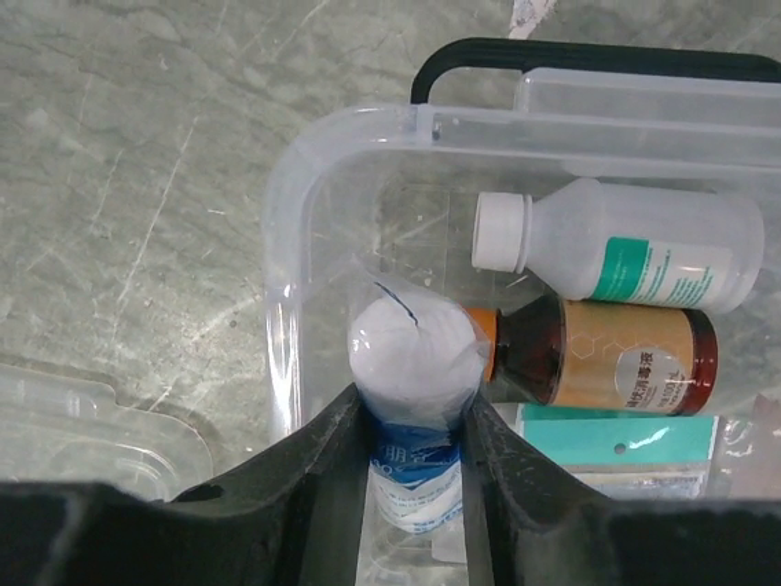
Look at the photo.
Stitching this image onto the right end of a panorama, would the teal packet seen at 620,443 sit nearer the stitch line than the far edge?
=> No.
If the white bottle seen at 633,246 were slid sideways to the nearer side edge of the photo, which edge would it reach, right or left?
=> Right.
